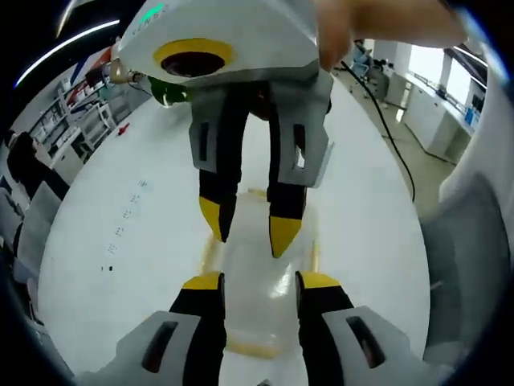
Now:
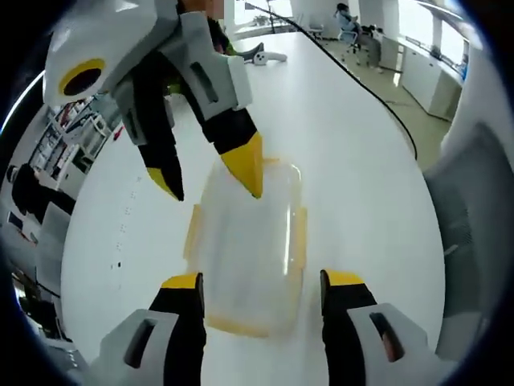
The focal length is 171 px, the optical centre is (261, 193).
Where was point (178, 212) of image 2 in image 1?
[187, 231]
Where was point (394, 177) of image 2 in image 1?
[394, 219]
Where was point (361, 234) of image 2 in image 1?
[360, 270]
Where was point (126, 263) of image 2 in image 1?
[118, 268]
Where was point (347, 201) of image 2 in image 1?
[350, 239]
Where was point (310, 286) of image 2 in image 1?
hidden
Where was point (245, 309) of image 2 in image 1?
[247, 331]
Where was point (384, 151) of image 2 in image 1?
[387, 194]
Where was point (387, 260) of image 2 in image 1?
[381, 293]
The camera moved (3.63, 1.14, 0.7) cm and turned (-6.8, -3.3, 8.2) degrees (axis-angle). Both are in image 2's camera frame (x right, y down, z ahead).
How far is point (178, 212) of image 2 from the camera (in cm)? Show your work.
Same point in image 1: (187, 231)
Lens distortion: too large to triangulate
Depth by eye ≈ 27.2 cm
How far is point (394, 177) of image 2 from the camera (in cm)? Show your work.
Same point in image 1: (394, 219)
Lens distortion: too large to triangulate
Depth by eye ≈ 22.0 cm
